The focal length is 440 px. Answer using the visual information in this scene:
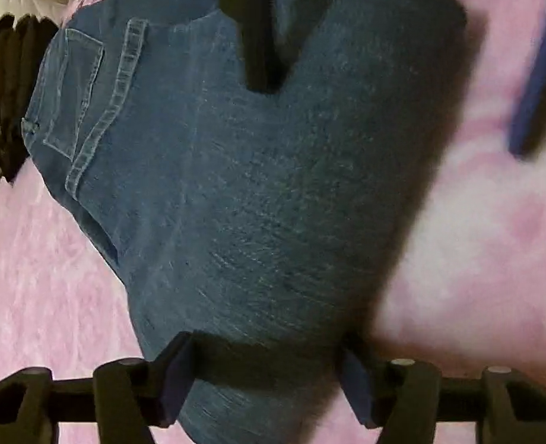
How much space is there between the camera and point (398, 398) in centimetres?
8.6

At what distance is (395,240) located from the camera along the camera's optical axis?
0.498 ft

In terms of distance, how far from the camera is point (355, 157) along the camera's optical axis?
0.465 ft

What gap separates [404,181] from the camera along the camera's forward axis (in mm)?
145

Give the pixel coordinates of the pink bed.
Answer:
(541,237)

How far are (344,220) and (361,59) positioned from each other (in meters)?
0.054

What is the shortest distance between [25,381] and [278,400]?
9.4cm

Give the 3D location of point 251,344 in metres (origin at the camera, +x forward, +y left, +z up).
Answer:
(0.154, 0.007, -0.043)

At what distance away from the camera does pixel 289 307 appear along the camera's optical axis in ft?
0.486

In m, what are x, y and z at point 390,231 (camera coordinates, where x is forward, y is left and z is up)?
(0.148, -0.040, -0.003)

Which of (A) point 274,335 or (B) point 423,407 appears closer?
(B) point 423,407

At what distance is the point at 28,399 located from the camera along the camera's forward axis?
0.080 meters

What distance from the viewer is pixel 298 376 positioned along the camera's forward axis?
0.494 feet

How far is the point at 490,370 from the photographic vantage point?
0.091 m

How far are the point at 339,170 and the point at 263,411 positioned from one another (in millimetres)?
91

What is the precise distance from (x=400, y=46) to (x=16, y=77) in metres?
0.877

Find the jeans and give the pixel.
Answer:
[250,190]

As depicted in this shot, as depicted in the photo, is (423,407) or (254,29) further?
(254,29)
